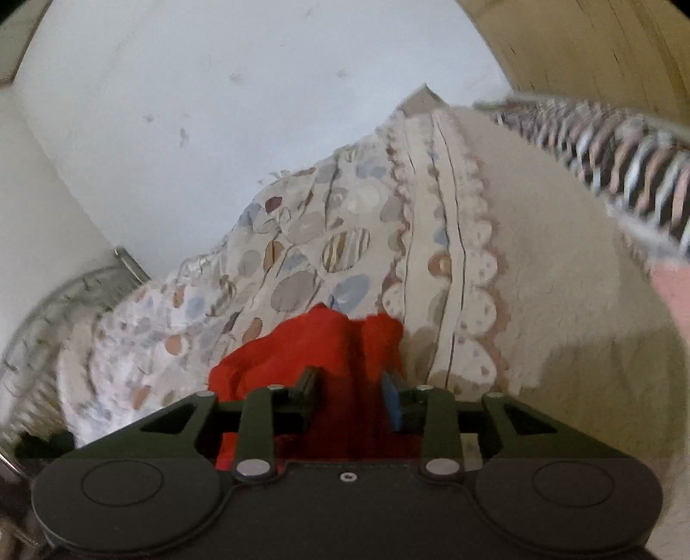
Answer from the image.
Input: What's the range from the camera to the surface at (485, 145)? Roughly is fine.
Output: 40 cm from the camera.
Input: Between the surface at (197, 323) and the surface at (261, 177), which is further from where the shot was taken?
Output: That would be the surface at (261, 177).
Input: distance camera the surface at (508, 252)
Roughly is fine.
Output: Roughly 24 cm.
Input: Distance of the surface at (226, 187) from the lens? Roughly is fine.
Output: The depth is 148 cm.
